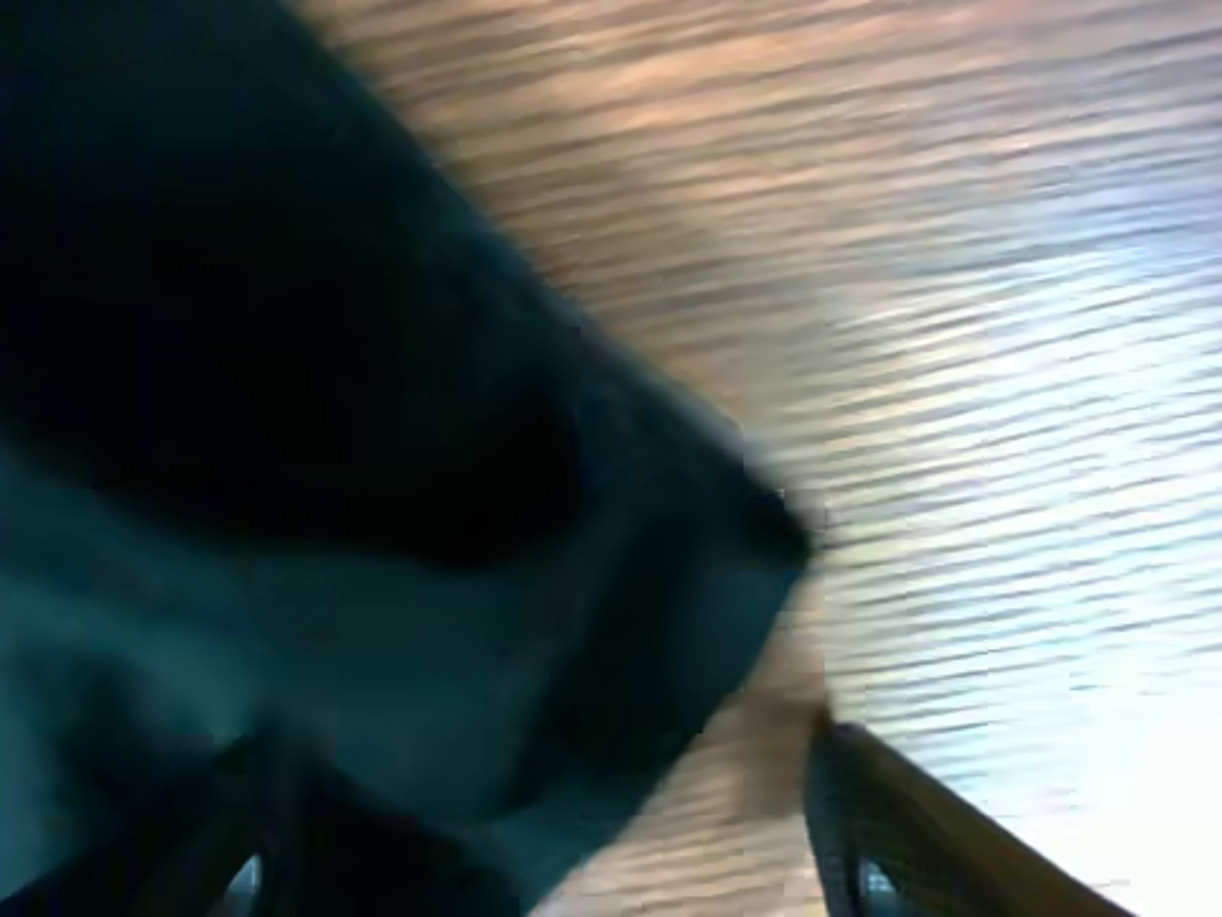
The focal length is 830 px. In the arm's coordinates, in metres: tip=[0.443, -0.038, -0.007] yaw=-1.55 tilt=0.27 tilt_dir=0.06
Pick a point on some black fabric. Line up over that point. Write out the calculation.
Black fabric: pixel (276, 383)
Spot straight below the gripper: (571, 746)
Offset right in the picture: about -0.032 m
Offset up in the picture: about 0.043 m
Picture right, in the arm's axes = (cos(yaw), sin(yaw)) = (cos(-1.55), sin(-1.55)) = (0.021, -1.000)
Picture up, in the arm's axes = (-sin(yaw), cos(yaw)) = (1.000, 0.021)
Move = offset right * picture right + offset up * picture up = -0.032 * (0.021, -1.000) + 0.043 * (1.000, 0.021) = (0.042, 0.033) m
Target = tip + move = (0.443, -0.038) + (0.042, 0.033) = (0.485, -0.005) m
Length of the move = sqrt(0.042^2 + 0.033^2) = 0.053 m
Lined up to begin with (within 0.02 m)? 0.053 >= 0.02, so no
